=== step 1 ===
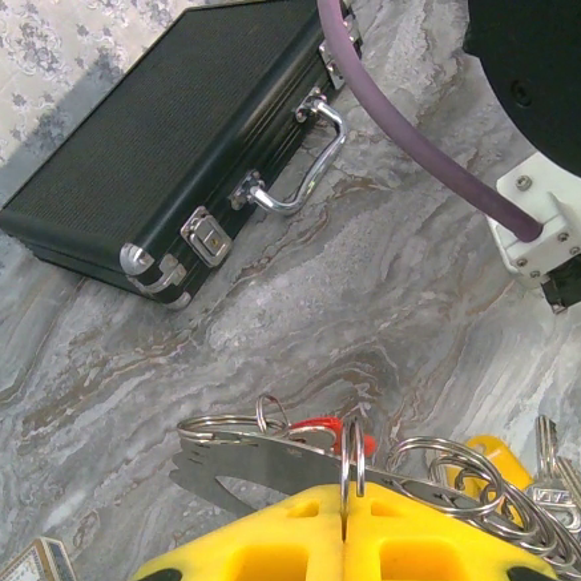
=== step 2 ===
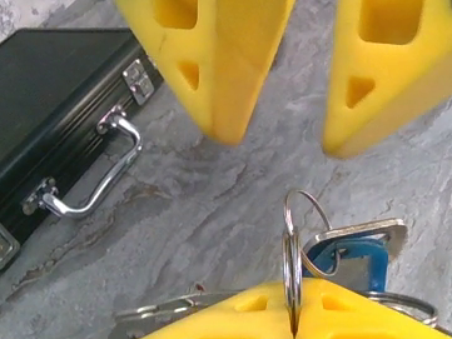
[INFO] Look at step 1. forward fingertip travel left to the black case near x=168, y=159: 32.1 cm.
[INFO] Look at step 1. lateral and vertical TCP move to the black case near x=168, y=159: Left: 12.5 cm and up: 1.4 cm.
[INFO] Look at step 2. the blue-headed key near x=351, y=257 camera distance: 11.1 cm.
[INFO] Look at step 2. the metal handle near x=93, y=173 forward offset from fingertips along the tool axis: 31.1 cm.
